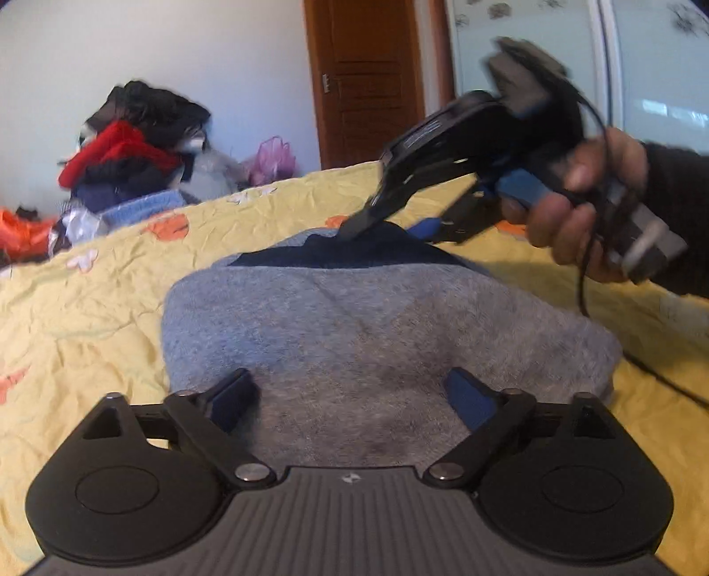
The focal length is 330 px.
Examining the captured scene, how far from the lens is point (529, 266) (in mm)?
270

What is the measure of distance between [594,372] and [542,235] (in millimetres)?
91

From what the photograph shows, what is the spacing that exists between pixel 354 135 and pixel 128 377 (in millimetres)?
2424

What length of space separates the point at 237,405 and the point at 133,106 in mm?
1930

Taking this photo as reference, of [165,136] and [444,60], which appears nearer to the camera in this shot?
[444,60]

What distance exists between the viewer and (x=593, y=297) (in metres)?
0.217

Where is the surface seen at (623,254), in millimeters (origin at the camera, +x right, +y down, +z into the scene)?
(156, -23, 140)

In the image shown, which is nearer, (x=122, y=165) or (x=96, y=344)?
(x=96, y=344)

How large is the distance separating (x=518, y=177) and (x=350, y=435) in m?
0.177

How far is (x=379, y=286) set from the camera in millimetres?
184

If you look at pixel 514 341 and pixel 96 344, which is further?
pixel 96 344

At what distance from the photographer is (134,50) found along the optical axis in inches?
56.17

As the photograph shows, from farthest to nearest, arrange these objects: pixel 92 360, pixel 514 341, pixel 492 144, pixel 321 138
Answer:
1. pixel 321 138
2. pixel 92 360
3. pixel 492 144
4. pixel 514 341

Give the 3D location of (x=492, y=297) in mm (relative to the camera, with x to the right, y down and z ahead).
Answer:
(76, 2, 165)

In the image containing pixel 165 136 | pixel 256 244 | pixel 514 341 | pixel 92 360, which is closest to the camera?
pixel 514 341

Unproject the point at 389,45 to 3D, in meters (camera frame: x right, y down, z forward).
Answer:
(0.300, -1.904, 2.000)

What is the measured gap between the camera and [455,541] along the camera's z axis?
0.040 metres

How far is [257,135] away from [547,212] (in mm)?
2301

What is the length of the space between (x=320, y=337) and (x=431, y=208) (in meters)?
0.327

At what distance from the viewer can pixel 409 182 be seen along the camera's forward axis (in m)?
0.186

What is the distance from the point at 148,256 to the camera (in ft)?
1.288

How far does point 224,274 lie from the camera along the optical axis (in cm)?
21.5

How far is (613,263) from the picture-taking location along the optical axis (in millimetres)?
148
